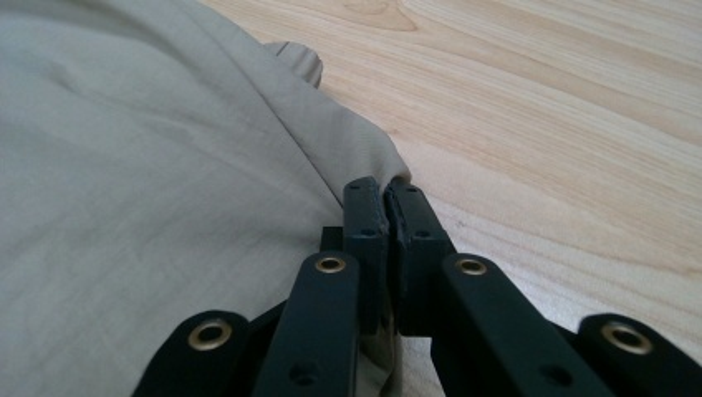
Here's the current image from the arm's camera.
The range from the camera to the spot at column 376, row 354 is 8.1 cm.
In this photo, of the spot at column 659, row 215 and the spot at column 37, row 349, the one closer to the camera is the spot at column 37, row 349.
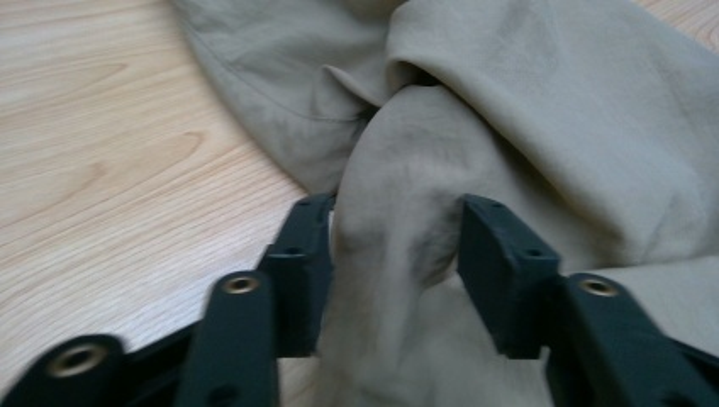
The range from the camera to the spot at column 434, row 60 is 11.6 cm.
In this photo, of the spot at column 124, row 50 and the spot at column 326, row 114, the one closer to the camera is the spot at column 326, row 114.
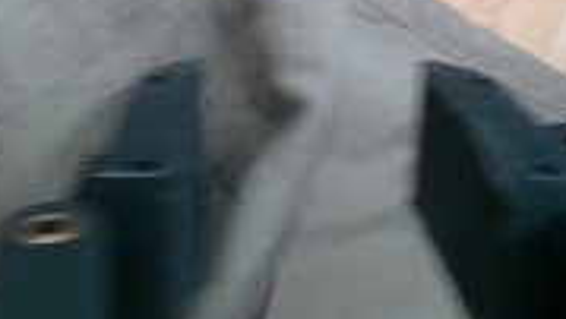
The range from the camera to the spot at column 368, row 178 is 20.6 cm.
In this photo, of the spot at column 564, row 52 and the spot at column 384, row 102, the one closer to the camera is the spot at column 384, row 102.
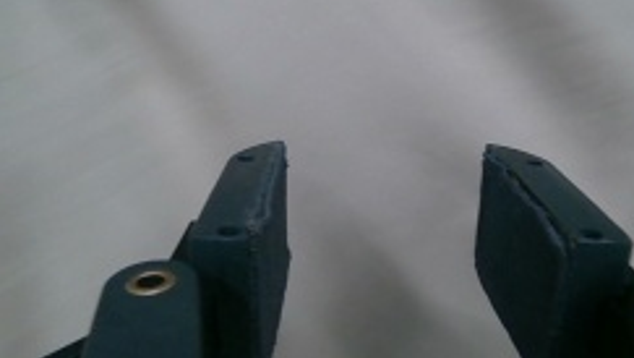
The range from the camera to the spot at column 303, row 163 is 15.7 cm.
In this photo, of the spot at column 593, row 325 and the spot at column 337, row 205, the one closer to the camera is the spot at column 593, row 325.
